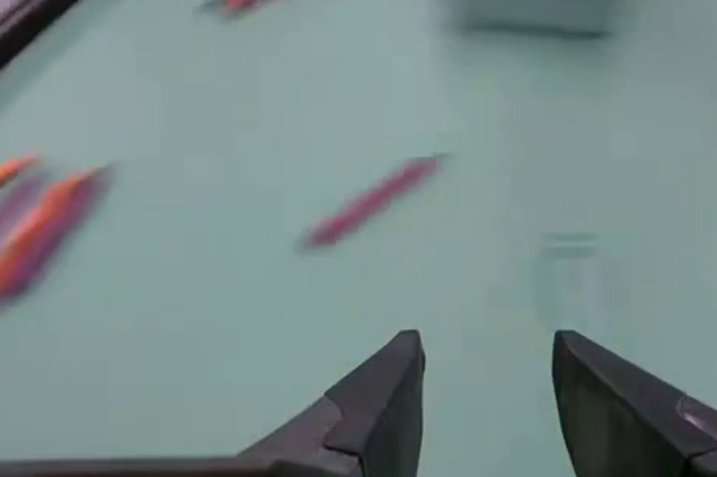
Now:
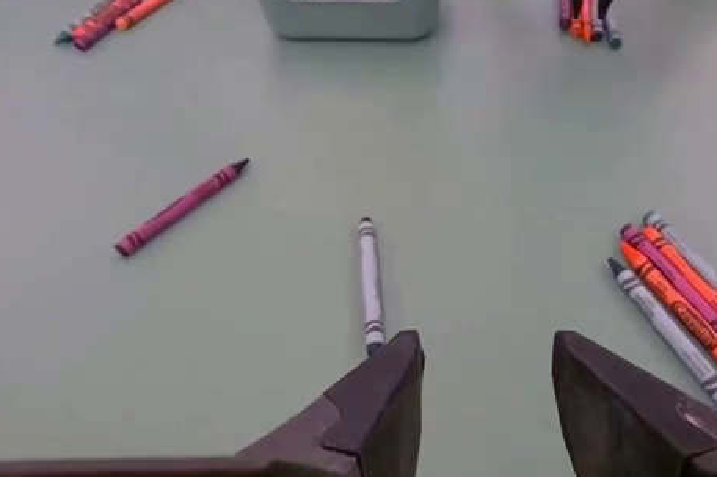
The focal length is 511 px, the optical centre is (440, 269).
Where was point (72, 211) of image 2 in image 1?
[261, 194]
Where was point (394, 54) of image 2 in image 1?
[575, 47]
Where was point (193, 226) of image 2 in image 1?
[384, 223]
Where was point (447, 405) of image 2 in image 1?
hidden
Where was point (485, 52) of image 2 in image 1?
[675, 52]
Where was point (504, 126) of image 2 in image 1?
[706, 140]
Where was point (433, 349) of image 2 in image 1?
hidden
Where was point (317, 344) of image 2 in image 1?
[526, 369]
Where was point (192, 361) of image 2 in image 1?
hidden
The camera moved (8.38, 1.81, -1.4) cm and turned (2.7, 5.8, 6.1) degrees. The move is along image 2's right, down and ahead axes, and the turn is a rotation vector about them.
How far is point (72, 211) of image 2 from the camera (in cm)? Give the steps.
In image 1: (261, 194)
Lens distortion: small
Corrected for the turn = (261, 194) rotated by (-2.7, -5.8, -6.1) degrees = (196, 239)
Shift in x = 196 - 72 = 124 px
Pixels from centre = 196 - 440 = -244 px
Depth = (focal length × move right - pixels from centre × move ahead) / shift = (511 × 8.38 - (-244) × (-1.4)) / 124 = (4282.18 - 341.6) / 124 = 3940.58 / 124 = 31.8 cm
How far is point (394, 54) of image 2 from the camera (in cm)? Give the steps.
In image 1: (575, 47)
Lens distortion: small
Corrected for the turn = (575, 47) rotated by (-2.7, -5.8, -6.1) degrees = (497, 69)
Shift in x = 497 - 394 = 103 px
Pixels from centre = 497 - 440 = 57 px
Depth = (focal length × move right - pixels from centre × move ahead) / shift = (511 × 8.38 - 57 × (-1.4)) / 103 = (4282.18 - (-79.8)) / 103 = 4361.98 / 103 = 42.3 cm
